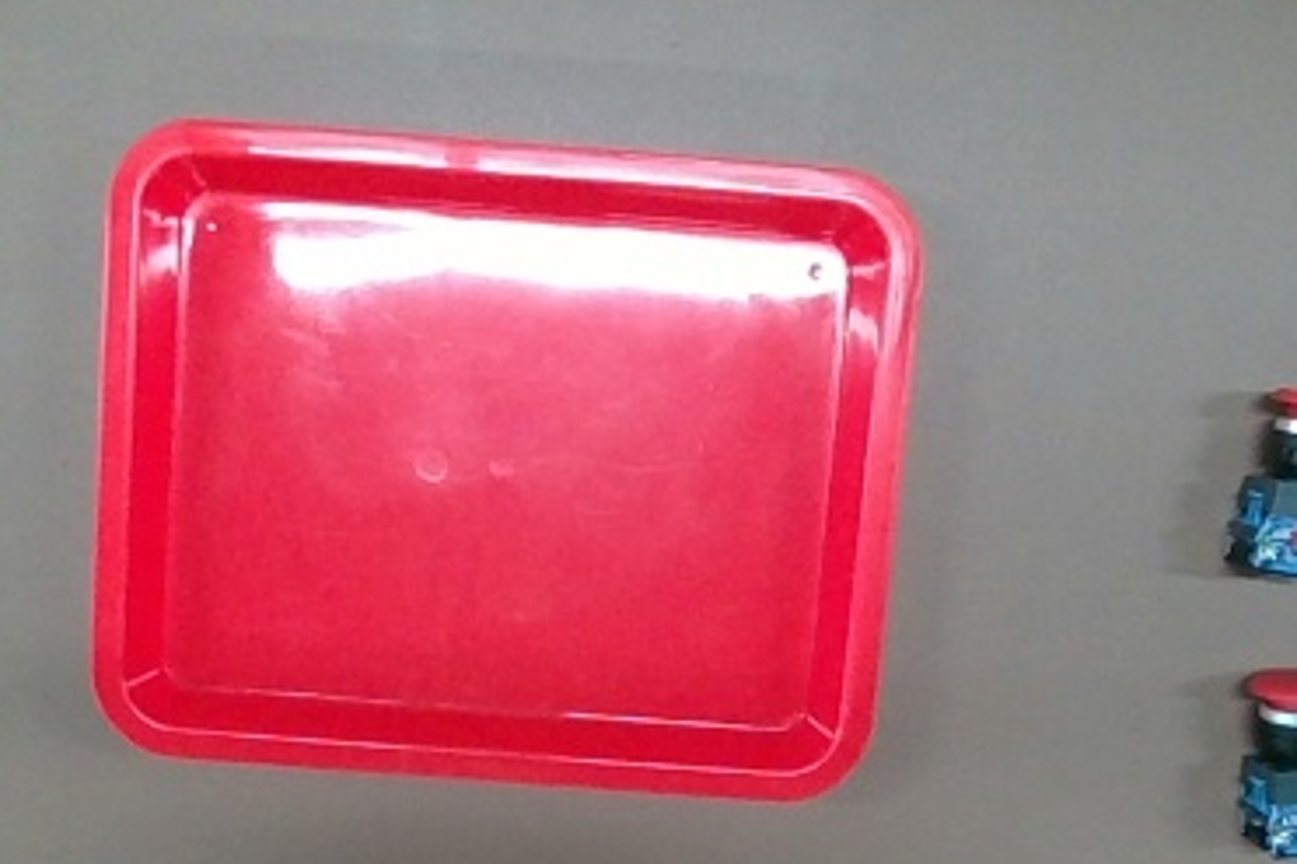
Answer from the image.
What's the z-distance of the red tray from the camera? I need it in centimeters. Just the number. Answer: 58.9
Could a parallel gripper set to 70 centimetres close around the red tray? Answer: yes
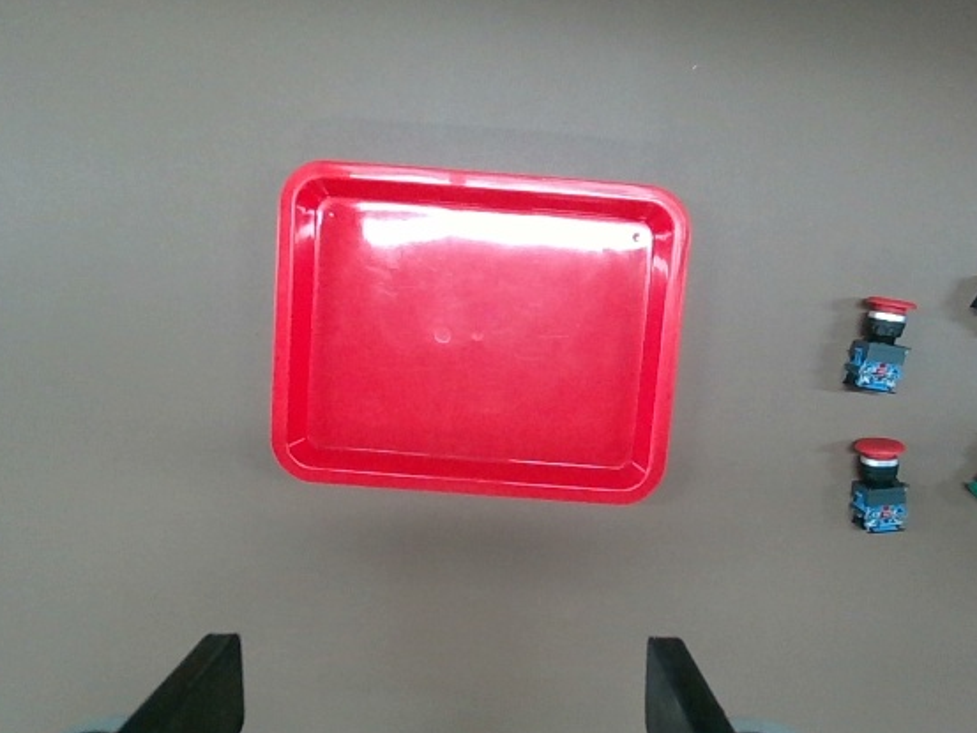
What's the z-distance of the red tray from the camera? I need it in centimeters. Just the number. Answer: 59.0
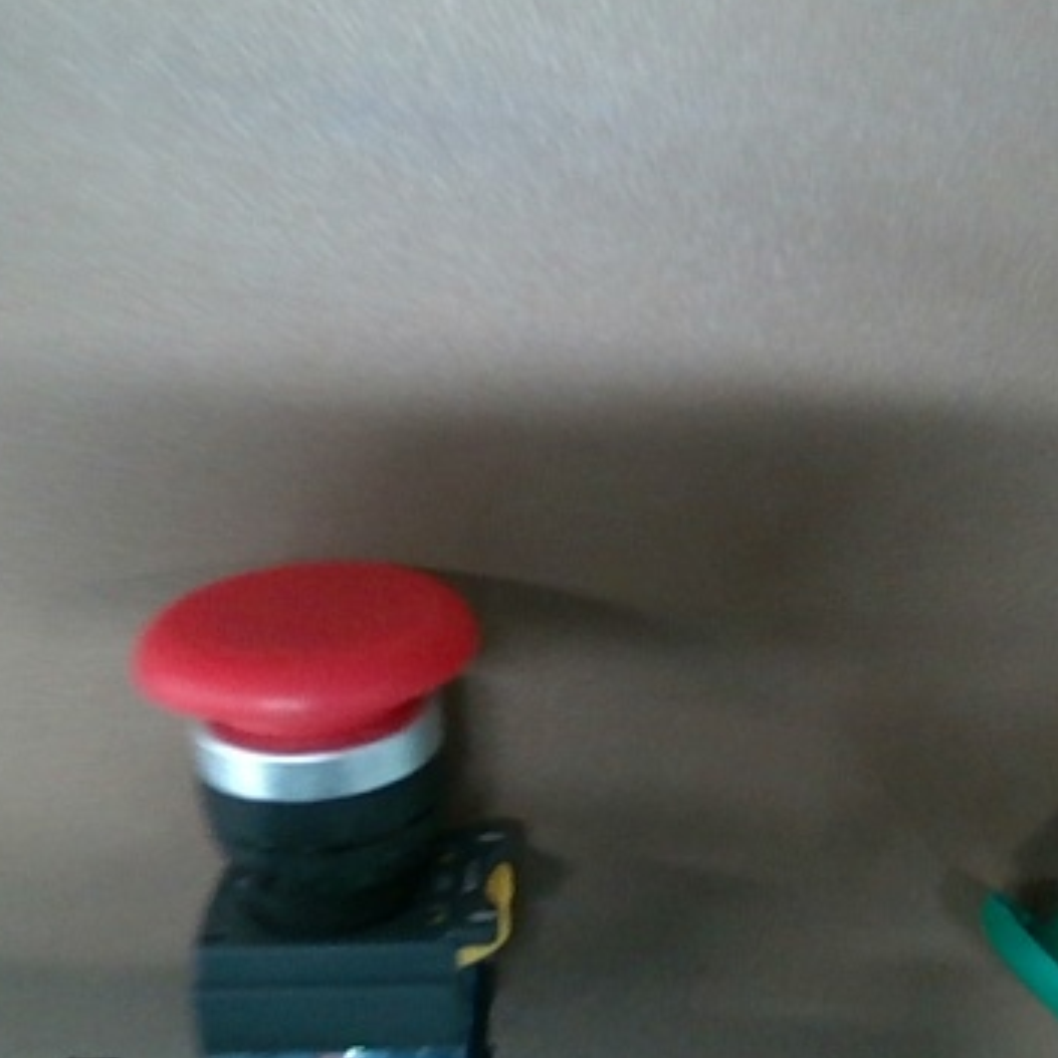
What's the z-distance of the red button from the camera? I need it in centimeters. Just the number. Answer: 13.3
